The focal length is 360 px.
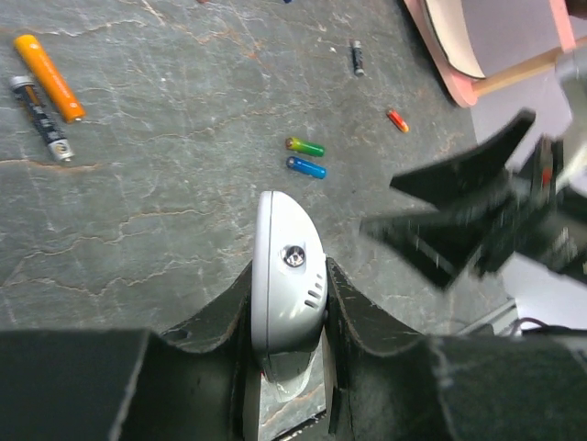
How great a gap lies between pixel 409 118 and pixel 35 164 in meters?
0.466

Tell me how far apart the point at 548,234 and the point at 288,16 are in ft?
0.963

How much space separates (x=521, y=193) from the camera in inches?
7.76

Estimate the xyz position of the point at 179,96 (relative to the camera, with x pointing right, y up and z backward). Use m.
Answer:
(-0.081, 0.084, -0.242)

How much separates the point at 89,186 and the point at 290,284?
155 mm

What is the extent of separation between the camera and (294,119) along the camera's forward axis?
327 mm

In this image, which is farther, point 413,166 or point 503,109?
point 503,109

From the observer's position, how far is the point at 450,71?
2.003 ft

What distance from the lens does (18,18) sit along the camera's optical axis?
181 mm

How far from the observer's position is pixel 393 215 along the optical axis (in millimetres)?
266

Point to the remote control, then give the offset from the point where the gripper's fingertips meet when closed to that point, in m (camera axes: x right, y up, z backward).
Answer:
[280,230], offset (-0.002, 0.017, 0.058)

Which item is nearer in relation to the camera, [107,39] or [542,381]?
[542,381]

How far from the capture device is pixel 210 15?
0.901 feet

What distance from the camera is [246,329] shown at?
0.079 m

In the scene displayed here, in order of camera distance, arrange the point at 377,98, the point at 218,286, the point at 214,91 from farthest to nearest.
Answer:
the point at 377,98, the point at 214,91, the point at 218,286

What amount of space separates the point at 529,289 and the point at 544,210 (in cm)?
63.7

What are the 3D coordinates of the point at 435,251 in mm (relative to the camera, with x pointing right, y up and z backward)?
(97, -21, -255)

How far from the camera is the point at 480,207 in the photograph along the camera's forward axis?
0.215 m
